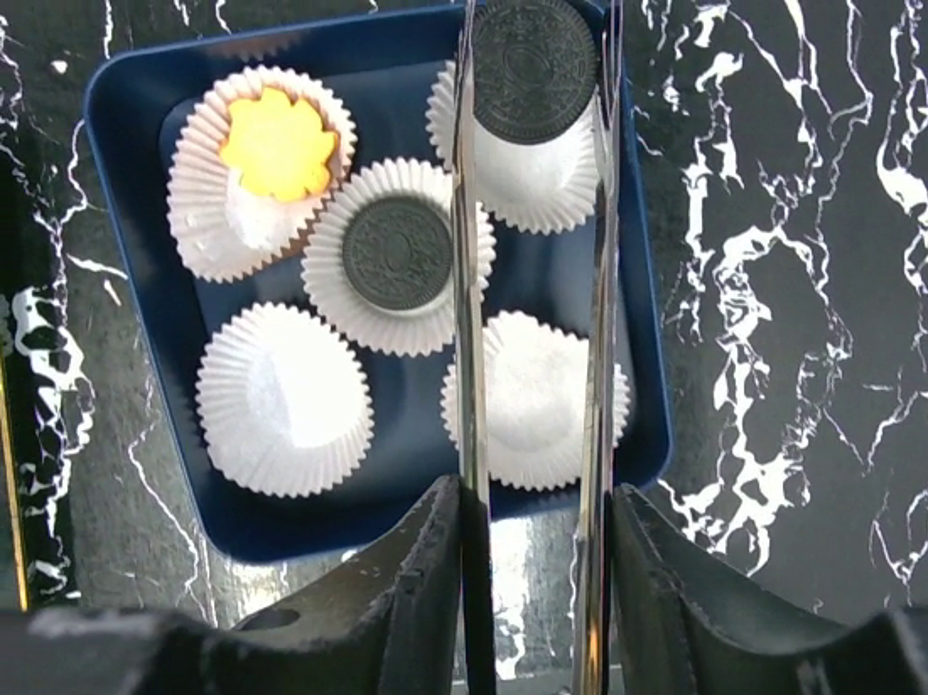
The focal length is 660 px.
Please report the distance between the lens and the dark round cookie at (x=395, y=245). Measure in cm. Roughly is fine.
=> Around 27 centimetres.
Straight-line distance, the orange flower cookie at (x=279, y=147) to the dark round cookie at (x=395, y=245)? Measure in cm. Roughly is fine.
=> ~6 centimetres
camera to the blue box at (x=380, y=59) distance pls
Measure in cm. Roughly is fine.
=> The depth is 26 centimetres.
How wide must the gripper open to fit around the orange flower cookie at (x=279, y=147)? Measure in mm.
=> My estimate is 40 millimetres.
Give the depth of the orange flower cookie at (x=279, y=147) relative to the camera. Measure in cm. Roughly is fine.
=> Around 26 centimetres.
